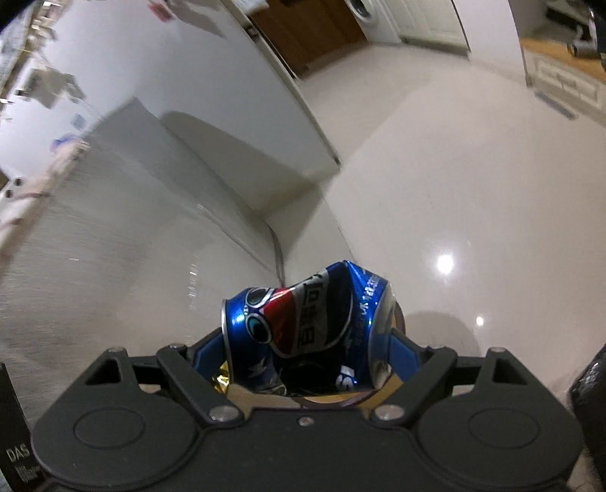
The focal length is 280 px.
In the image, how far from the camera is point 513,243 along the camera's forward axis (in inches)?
24.00

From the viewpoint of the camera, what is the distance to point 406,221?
0.84 m

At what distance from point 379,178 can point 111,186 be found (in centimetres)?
87.7

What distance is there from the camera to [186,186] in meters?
0.69

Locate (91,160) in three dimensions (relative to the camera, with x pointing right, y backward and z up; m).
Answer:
(-0.401, -0.378, 0.188)

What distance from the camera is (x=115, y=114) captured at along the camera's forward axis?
0.53 m

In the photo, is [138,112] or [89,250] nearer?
[89,250]

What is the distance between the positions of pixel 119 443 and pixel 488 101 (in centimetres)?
144.2

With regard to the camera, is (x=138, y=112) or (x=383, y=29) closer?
(x=138, y=112)

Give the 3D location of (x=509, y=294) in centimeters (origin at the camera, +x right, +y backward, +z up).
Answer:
(48.9, -55.6, -7.7)

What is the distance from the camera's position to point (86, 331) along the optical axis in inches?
10.55

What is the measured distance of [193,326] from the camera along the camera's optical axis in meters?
0.48

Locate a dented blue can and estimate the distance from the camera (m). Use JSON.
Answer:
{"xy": [303, 321], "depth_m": 0.115}

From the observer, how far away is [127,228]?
0.42 meters

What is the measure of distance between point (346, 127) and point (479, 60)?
0.92 metres

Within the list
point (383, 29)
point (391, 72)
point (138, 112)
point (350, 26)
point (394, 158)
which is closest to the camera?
point (138, 112)

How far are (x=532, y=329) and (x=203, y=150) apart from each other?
1.18m

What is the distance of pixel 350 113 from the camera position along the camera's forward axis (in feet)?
4.62
